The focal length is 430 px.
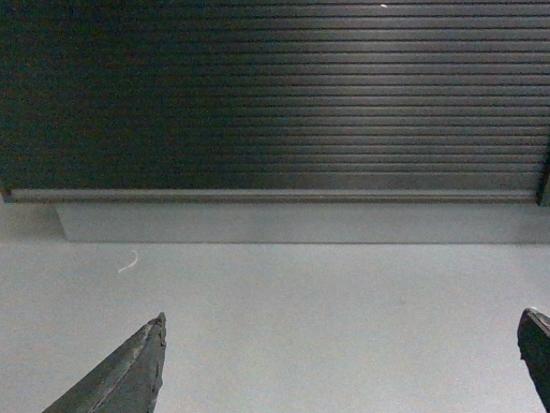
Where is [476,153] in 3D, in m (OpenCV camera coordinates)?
(0.470, -0.123, 0.987)

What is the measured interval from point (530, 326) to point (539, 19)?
1.00m

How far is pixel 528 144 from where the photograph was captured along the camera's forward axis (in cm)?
96.9

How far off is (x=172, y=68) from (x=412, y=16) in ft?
1.66

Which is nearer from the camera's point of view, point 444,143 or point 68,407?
point 68,407

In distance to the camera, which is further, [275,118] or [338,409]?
[275,118]

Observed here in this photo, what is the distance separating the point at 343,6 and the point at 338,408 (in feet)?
2.51

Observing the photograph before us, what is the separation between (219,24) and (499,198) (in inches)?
29.80

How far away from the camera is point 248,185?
1.04 meters

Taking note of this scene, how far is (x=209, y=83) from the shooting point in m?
0.95

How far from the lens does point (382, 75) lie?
92.4 cm

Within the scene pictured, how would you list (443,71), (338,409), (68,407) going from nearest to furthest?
(68,407)
(338,409)
(443,71)

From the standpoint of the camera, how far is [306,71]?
93.3cm

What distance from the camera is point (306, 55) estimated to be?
36.24 inches

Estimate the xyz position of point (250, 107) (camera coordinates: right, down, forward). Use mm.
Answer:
(-53, -217, 971)

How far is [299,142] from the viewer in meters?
0.99

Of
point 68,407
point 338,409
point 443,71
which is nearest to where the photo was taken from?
point 68,407

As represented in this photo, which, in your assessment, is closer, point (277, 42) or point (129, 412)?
point (129, 412)

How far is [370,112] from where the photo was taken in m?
0.96

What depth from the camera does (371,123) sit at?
3.172 ft

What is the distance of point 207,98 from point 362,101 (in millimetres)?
340

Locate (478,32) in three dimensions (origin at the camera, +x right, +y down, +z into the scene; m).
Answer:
(0.418, -0.356, 0.880)

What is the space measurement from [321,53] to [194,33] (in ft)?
0.86
